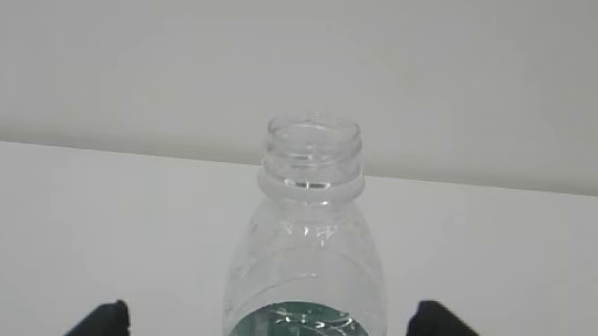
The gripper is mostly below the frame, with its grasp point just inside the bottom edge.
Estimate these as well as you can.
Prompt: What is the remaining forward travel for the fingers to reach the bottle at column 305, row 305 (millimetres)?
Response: Looks like 51 millimetres.

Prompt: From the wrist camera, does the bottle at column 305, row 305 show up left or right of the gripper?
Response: Easy: right.

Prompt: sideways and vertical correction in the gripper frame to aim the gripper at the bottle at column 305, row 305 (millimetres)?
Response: Go 14 millimetres to the right and 31 millimetres down.

